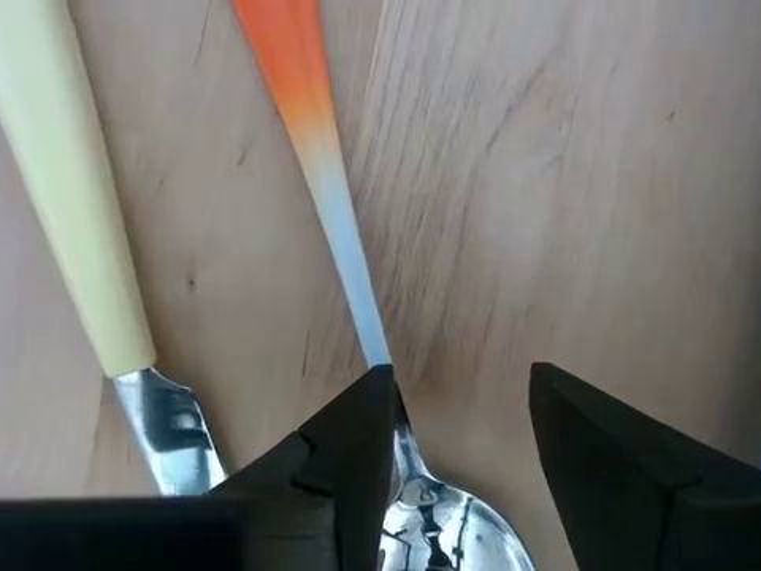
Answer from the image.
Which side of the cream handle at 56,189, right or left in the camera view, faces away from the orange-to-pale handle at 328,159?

left

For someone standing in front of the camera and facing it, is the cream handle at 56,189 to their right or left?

right

